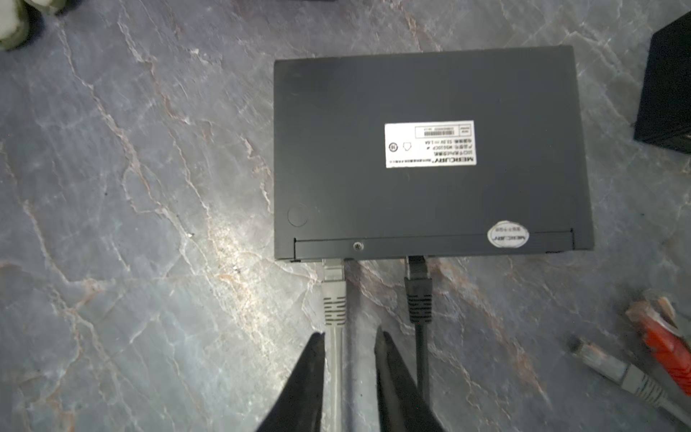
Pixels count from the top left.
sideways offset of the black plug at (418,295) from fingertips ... 4 cm right.
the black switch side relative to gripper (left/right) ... Right.
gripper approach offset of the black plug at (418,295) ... 3 cm.
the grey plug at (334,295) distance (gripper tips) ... 3 cm.
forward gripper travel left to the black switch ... 6 cm.
